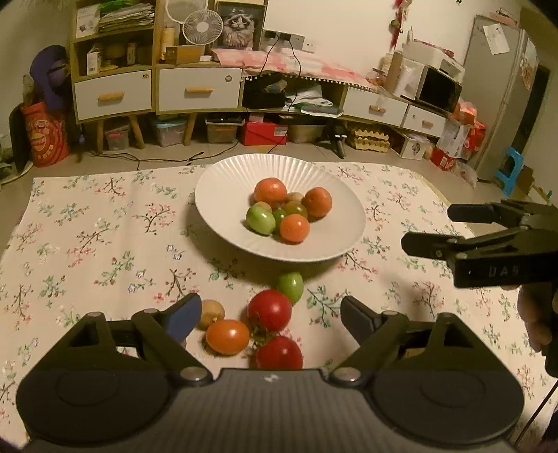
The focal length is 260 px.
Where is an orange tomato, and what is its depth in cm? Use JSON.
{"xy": [295, 227], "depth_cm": 27.2}
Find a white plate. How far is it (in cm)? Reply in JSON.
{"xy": [225, 187], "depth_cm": 32.5}
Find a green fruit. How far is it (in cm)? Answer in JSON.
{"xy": [260, 219], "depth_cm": 27.9}
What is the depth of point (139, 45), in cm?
80.7
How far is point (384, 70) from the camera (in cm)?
124.6
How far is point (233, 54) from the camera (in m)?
0.948
